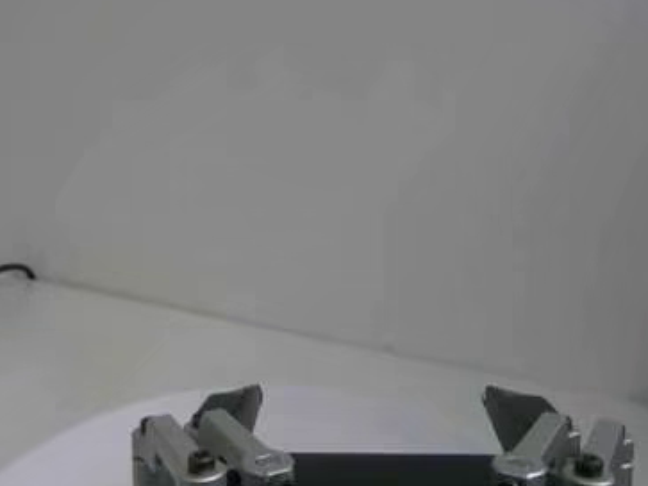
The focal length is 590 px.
1. Which one is less deep in the scene, the point at <418, 320> or the point at <215, 374>? Return JSON.
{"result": "point at <215, 374>"}
2. Does the point at <70, 149> sit beyond the 1 meter mark from the camera? Return JSON.
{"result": false}
3. what is distance of the point at <632, 356> to the camera
(in m) Return JSON.
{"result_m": 0.510}
4. Determine the distance from the point at <97, 252> to the point at <70, 149>. (in m) Return JSON.
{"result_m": 0.106}
5. What's the as-the-crow-flies distance from the point at <632, 356> to the point at <366, 195>, in m? Return JSON.
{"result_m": 0.277}
6. Which of the point at <482, 167> and the point at <97, 252> is at the greater distance from the camera? Return JSON.
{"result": "point at <97, 252>"}
7. What's the camera depth reading for the point at <366, 195>, in m? Return JSON.
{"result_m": 0.536}
8. Please estimate how far the point at <482, 167> lies from the point at <215, 374>. (in m) Return JSON.
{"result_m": 0.283}
